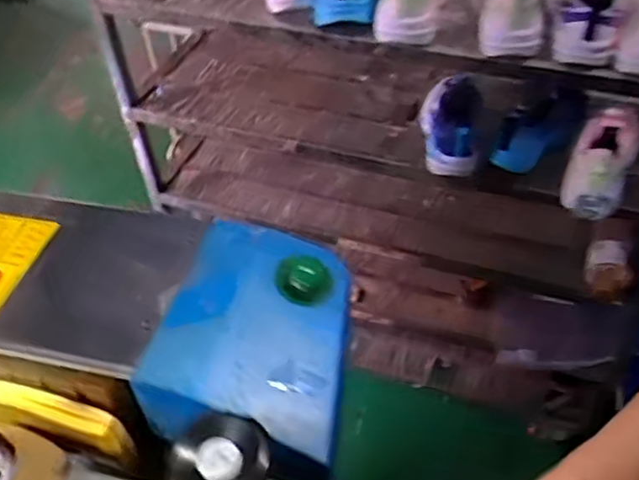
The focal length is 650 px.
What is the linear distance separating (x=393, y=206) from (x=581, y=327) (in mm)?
455

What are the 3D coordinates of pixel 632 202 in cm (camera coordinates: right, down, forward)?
(46.4, -5.5, 94.7)

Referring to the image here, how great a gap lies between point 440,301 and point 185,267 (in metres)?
0.821

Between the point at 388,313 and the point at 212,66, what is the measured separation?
0.618 metres

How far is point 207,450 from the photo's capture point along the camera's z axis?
47.8cm

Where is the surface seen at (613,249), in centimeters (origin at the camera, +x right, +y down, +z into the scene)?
(49.3, 1.6, 107.4)

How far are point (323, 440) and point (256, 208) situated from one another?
799 millimetres

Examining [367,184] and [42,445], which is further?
[367,184]

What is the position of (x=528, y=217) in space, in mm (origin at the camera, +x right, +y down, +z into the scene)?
(394, -42, 1210)

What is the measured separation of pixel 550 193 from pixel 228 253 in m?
0.587

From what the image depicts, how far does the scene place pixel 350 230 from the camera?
4.193 ft

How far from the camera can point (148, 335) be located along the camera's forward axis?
57.5 centimetres

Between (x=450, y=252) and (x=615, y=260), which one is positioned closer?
(x=615, y=260)

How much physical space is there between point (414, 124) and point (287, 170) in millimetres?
323

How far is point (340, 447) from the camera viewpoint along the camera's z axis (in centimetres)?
148.1

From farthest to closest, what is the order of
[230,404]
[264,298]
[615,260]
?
[615,260] → [264,298] → [230,404]

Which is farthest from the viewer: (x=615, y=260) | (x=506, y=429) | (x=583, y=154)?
(x=506, y=429)

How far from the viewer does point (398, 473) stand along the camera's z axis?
1.460 m

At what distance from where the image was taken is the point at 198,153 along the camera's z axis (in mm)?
1324

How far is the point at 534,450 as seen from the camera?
140.8 cm

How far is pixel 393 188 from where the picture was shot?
126.2cm

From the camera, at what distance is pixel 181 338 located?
1.880 feet
